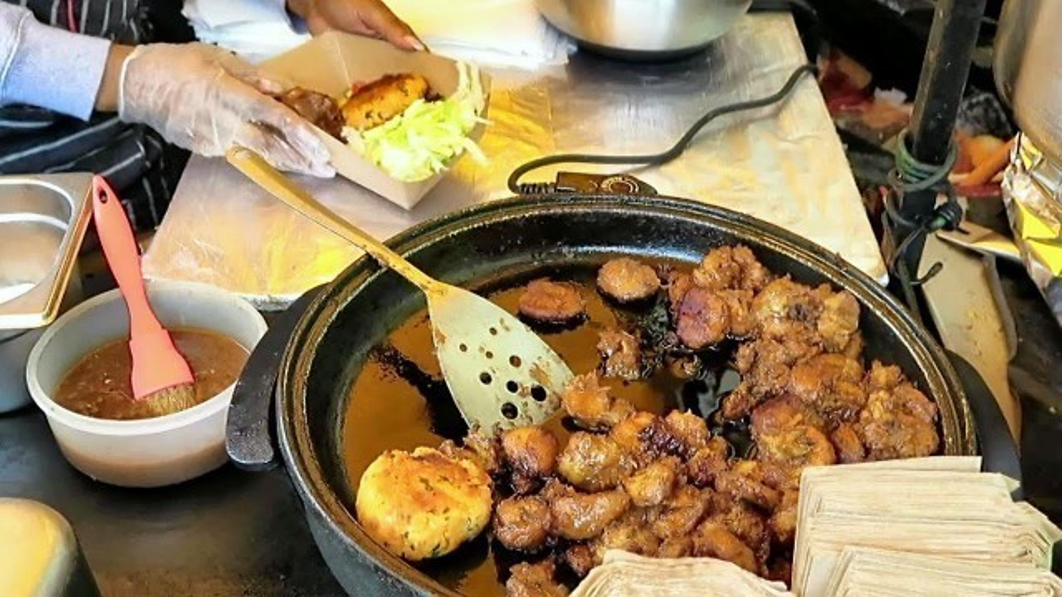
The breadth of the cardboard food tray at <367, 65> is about 0.13 m.
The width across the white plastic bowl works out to 0.17 m.
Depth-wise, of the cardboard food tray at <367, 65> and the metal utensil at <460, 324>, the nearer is the metal utensil.
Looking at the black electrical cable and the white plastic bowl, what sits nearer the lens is the white plastic bowl.
